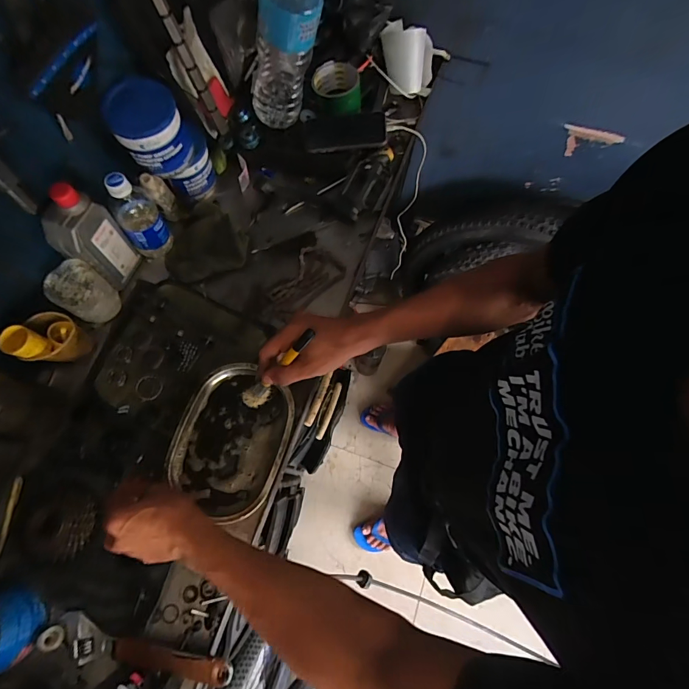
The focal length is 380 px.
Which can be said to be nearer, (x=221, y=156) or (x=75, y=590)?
(x=75, y=590)

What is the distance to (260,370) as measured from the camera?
49.3cm

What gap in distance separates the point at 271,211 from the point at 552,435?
0.623 metres

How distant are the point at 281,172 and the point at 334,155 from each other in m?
0.112

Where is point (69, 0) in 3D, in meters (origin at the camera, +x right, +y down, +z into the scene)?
(-0.336, -0.419, 0.470)

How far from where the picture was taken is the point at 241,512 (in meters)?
0.535

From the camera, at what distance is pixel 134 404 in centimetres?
59.6

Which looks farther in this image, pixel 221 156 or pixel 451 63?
pixel 451 63

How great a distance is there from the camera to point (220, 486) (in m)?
0.548

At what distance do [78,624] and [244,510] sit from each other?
24.6 centimetres

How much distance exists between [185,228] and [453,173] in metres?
0.824

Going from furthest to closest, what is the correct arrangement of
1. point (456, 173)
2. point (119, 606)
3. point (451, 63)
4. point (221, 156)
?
point (456, 173) > point (451, 63) > point (221, 156) > point (119, 606)

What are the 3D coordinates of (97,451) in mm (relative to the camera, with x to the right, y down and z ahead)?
(-366, 158, 570)

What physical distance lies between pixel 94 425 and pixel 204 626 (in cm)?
32.3

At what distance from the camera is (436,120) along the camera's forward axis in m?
0.981

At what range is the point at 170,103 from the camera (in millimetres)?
571

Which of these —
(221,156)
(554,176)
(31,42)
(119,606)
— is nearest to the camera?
(31,42)

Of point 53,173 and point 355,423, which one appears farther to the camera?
point 355,423

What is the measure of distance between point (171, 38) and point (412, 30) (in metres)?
0.440

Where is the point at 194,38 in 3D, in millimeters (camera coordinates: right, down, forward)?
(-249, -509, 639)

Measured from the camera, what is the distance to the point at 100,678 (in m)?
0.487

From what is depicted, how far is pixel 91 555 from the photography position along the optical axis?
0.530 meters

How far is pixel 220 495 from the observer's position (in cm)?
54.3
